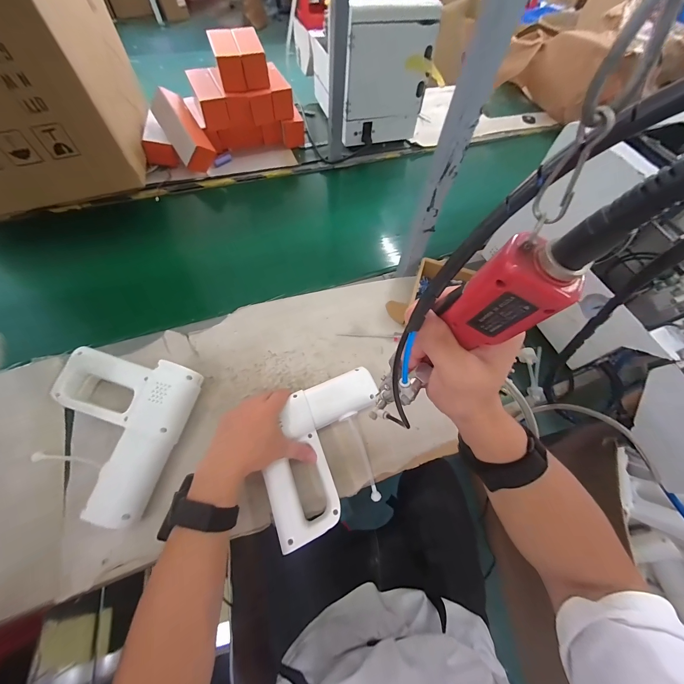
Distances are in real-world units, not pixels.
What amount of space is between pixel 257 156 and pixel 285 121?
0.12 m

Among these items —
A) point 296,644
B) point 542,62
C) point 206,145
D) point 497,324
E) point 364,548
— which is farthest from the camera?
point 542,62

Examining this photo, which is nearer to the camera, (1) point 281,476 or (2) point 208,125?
(1) point 281,476

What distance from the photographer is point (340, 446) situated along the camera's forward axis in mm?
451

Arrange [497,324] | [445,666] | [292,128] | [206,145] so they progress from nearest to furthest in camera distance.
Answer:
1. [497,324]
2. [445,666]
3. [206,145]
4. [292,128]

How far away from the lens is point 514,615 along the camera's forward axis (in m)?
0.49

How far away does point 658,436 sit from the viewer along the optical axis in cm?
43.7

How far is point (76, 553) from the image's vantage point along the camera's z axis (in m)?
0.39

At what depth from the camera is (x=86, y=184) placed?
0.60 metres

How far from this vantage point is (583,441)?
0.67 meters

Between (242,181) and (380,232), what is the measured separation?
0.46 m

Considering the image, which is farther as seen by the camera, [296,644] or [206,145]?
[206,145]

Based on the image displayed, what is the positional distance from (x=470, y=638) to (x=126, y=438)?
1.930 feet

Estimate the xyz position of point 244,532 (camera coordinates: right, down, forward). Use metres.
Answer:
(-0.131, 0.256, 0.387)

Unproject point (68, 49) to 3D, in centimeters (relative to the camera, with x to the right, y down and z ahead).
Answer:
(-45.7, -49.0, 48.3)

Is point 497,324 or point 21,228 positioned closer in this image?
point 497,324

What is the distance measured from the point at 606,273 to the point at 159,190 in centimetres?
95.2

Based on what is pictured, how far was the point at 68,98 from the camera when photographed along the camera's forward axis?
1.654 feet

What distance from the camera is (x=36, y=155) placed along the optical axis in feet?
1.79

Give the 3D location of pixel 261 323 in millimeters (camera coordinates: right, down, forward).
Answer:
(-148, -34, 528)

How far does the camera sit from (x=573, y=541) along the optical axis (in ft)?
0.83

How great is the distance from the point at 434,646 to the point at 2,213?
1.10m

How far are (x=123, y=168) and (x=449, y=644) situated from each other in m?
0.99
